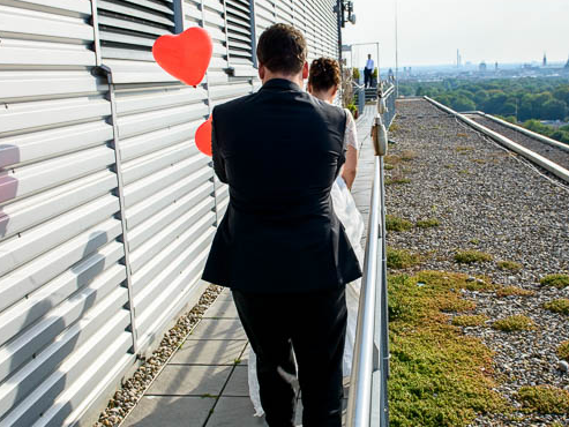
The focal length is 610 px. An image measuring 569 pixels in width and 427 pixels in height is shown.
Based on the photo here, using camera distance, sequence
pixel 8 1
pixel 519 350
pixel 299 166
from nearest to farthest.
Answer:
pixel 299 166, pixel 8 1, pixel 519 350

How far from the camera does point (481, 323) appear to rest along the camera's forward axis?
5.80 metres

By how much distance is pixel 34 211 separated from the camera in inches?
117

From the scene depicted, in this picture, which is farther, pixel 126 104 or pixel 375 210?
pixel 126 104

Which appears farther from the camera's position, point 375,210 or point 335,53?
point 335,53

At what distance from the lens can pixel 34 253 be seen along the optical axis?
2.98 meters

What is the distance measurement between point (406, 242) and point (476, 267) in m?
1.47

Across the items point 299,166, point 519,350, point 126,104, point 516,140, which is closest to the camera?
point 299,166

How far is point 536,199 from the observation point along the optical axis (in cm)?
1150

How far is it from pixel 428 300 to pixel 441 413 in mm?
2347

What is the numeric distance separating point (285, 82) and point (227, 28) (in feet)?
16.6

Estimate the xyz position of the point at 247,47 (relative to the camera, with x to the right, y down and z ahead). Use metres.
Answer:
(-0.49, -2.23, 8.22)

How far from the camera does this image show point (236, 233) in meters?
2.44

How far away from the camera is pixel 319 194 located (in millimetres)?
2362

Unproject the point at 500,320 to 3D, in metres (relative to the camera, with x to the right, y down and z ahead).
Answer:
(2.09, 1.03, 5.84)

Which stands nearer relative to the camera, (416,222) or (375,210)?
(375,210)

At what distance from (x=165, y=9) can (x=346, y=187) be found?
108 inches

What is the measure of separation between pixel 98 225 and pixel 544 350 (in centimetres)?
382

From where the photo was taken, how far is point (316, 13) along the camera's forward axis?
673 inches

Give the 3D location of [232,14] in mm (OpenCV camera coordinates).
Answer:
(-624, -2426, 7444)

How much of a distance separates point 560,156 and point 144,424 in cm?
1767

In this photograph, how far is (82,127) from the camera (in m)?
3.51

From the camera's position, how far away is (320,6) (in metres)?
18.3
